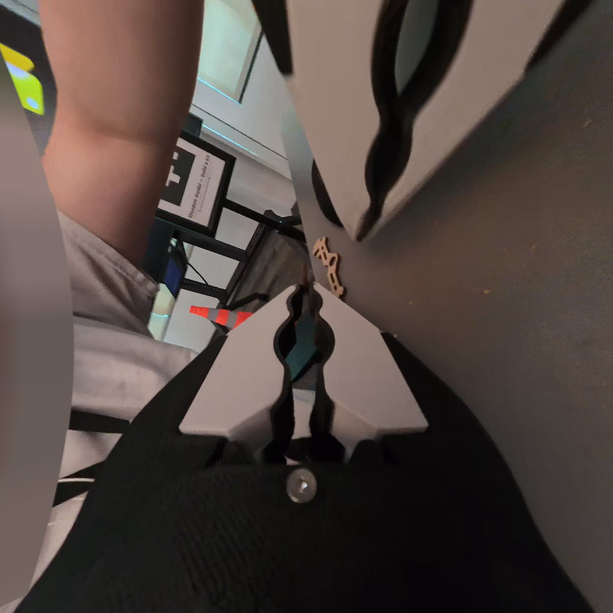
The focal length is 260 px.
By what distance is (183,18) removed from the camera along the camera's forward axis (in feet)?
0.548

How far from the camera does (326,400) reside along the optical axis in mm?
71

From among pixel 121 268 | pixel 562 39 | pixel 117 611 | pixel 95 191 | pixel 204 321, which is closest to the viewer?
pixel 117 611

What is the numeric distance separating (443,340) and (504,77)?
79 millimetres

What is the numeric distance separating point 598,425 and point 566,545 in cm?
3.0

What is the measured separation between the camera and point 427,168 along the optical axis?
81 millimetres

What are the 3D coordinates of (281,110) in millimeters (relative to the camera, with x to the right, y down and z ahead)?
(-221, -1707, 2238)

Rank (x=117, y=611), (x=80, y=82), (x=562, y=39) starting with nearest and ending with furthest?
(x=117, y=611), (x=562, y=39), (x=80, y=82)

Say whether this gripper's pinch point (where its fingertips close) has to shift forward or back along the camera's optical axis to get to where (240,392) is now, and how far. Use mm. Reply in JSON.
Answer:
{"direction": "back", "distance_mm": 80}

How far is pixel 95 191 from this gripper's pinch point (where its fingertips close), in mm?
236

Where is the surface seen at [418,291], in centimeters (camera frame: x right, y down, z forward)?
(5.1, -0.7, 11.8)

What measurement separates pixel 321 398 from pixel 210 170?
2.450ft

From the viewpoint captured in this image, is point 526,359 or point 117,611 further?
point 526,359

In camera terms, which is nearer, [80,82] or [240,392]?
[240,392]

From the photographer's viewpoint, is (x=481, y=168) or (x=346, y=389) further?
(x=481, y=168)

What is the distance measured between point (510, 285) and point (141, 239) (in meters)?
0.342

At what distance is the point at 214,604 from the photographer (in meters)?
0.037

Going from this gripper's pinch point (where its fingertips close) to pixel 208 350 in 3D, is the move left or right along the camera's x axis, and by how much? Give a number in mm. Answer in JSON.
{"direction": "left", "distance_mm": 32}

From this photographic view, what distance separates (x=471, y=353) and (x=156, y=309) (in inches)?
135.12

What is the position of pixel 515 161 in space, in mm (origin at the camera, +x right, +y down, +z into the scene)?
(77, -53, 94)

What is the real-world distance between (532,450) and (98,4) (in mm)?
289

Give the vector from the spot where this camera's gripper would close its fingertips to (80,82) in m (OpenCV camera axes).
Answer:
(-0.156, -0.144, 0.027)

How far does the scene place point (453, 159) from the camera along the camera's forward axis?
4.68 inches

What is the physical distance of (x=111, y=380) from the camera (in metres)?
0.235

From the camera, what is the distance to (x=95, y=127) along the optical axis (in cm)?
21.1

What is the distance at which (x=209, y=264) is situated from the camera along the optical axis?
2767 mm

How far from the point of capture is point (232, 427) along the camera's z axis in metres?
0.064
